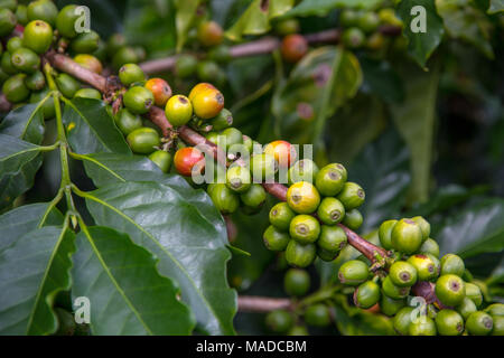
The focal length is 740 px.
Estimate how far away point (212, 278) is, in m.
0.304
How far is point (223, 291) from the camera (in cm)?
30.1
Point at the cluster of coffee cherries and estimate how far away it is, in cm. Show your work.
Position in the image: (315, 214)
Endpoints: (287, 261), (343, 166)
Size in the image = sqrt((343 - 287)**2 + (261 - 166)**2) = 110 px
True size ~ 4.9 cm
Depth = focal length * true size / size in the image = 740 * 4.9 / 110 = 33.0 cm
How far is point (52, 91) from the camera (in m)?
0.368
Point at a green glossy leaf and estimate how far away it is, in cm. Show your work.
Position in the image: (174, 245)
Endpoints: (117, 184), (235, 311)
Size in the image = sqrt((235 - 117)**2 + (311 - 184)**2) = 173 px
True size ~ 7.4 cm
Depth = focal length * true size / size in the image = 740 * 7.4 / 173 = 31.7 cm
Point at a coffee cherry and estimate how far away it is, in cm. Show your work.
Position in the image: (407, 236)
Endpoints: (404, 219), (408, 253)
Size in the image = sqrt((408 - 404)**2 + (253 - 219)**2) = 34 px
True size ~ 1.4 cm
Depth = focal length * true size / size in the image = 740 * 1.4 / 34 = 30.5 cm
